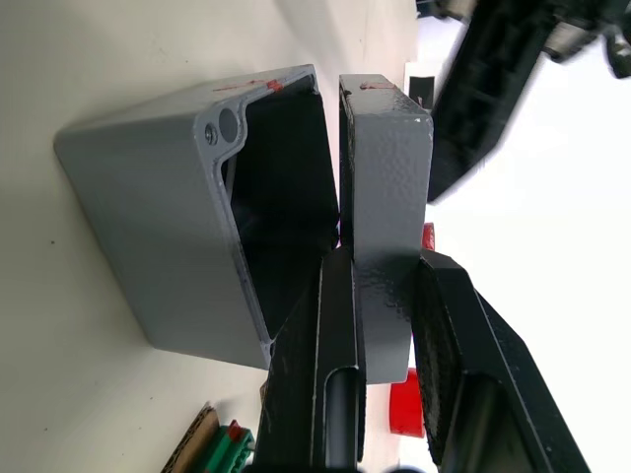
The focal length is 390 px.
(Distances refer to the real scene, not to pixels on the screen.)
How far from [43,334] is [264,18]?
15.5 centimetres

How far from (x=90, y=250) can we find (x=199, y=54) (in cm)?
7.6

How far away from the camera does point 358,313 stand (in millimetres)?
71

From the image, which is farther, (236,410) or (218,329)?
(236,410)

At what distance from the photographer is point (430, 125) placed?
0.074m

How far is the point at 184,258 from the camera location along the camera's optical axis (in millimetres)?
92

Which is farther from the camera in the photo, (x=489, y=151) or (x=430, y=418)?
(x=489, y=151)

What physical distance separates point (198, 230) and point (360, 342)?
44 millimetres

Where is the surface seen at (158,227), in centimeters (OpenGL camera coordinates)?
(-3.7, 0.1, -8.9)

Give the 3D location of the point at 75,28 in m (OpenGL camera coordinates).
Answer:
(-0.056, 0.047, -0.088)

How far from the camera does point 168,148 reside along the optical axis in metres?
0.078

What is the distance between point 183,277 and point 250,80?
0.062 metres

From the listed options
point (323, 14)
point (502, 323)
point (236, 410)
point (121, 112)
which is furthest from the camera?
point (323, 14)

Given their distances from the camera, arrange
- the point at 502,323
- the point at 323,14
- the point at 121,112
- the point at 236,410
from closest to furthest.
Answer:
the point at 502,323 < the point at 121,112 < the point at 236,410 < the point at 323,14

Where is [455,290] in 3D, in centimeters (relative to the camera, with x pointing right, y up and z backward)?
(2.6, -1.1, -7.3)

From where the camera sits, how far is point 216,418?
14.8cm

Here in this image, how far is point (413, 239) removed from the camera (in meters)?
0.084

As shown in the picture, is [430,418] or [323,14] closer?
[430,418]

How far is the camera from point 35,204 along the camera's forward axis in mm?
81

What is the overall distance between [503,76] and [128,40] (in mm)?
110

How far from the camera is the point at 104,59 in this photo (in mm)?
95

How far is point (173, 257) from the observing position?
0.303 feet

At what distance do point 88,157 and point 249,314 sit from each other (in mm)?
51
